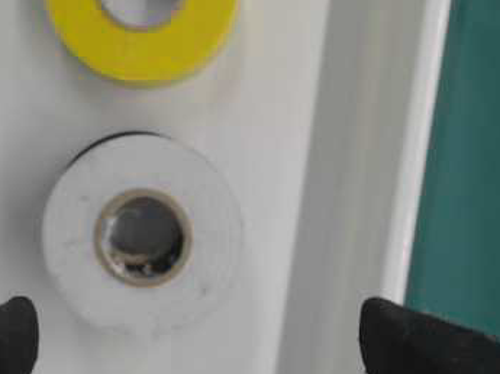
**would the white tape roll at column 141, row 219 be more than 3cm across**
Yes.

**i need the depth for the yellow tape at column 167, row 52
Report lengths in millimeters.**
In this image, the depth of the yellow tape at column 167, row 52 is roughly 356mm.

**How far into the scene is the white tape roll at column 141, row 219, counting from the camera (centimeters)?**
The camera sees the white tape roll at column 141, row 219 at a depth of 36.3cm.

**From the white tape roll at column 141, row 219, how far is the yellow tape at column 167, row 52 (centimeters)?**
The white tape roll at column 141, row 219 and the yellow tape at column 167, row 52 sit about 6.5cm from each other.

